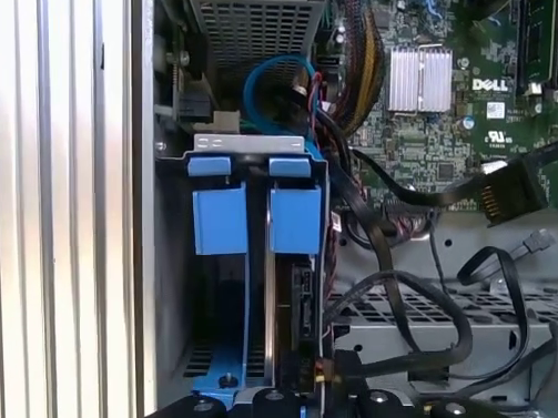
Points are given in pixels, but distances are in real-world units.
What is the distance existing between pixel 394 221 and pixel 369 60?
0.121 metres

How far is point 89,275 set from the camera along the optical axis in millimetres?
331

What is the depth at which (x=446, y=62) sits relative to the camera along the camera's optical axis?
0.306 m

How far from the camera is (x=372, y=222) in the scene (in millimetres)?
212

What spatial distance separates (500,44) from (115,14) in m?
0.280

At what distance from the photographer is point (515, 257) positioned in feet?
1.065

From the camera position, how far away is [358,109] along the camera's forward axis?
24.6cm

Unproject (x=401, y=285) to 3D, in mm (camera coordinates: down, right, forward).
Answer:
(59, 94, 334)

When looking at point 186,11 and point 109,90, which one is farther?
point 109,90

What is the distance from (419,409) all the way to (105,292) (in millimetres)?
283

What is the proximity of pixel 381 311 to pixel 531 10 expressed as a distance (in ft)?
0.760

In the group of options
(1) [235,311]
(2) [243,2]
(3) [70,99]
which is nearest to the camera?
(2) [243,2]

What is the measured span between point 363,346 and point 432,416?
0.144m

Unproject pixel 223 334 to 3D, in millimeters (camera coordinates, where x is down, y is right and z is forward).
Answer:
(82, -36, 284)

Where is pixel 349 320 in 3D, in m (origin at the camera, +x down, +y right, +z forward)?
(0.064, 0.041, 0.247)

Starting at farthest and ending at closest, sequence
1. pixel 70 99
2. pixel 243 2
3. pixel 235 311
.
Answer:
pixel 70 99 → pixel 235 311 → pixel 243 2

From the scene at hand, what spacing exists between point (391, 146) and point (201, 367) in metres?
0.195

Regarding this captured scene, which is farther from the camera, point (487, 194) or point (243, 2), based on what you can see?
point (487, 194)

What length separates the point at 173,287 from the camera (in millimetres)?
214

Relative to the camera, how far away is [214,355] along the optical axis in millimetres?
247

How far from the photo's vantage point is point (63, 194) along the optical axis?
329mm

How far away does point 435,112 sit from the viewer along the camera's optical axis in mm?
316

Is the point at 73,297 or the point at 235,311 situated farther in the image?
the point at 73,297
